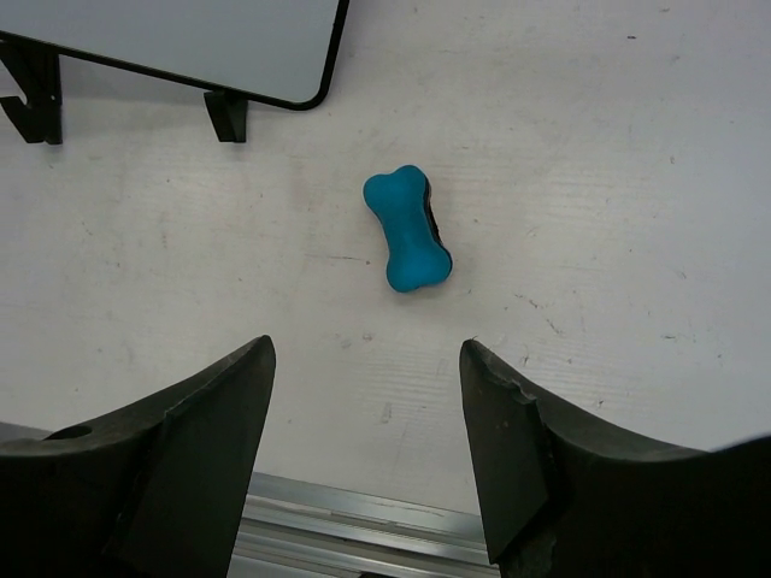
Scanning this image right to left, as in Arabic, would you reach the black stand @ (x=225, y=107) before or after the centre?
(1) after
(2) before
1
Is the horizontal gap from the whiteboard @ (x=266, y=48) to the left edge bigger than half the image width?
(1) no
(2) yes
1
